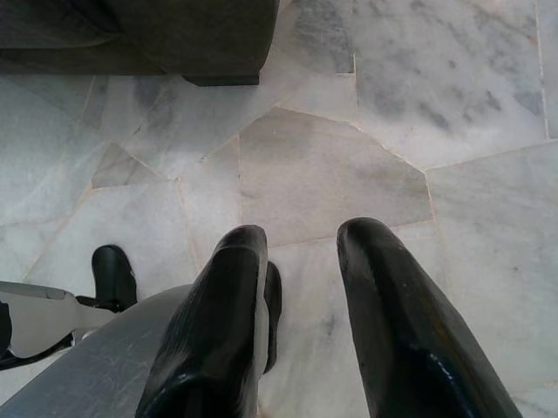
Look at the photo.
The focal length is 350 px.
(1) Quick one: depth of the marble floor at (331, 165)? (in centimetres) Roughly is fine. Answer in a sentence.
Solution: In this image, the depth of the marble floor at (331, 165) is roughly 65 centimetres.
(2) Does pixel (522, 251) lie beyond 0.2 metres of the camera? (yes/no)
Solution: yes
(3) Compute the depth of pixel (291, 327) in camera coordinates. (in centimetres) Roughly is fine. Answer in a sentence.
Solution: Measured from the camera, pixel (291, 327) is 62 centimetres away.
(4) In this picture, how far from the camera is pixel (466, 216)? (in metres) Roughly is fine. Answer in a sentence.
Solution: The depth of pixel (466, 216) is 0.63 metres.
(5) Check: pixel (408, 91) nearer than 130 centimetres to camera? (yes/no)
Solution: yes
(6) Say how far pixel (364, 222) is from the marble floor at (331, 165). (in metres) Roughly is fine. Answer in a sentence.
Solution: Between pixel (364, 222) and the marble floor at (331, 165), the distance is 0.56 metres.
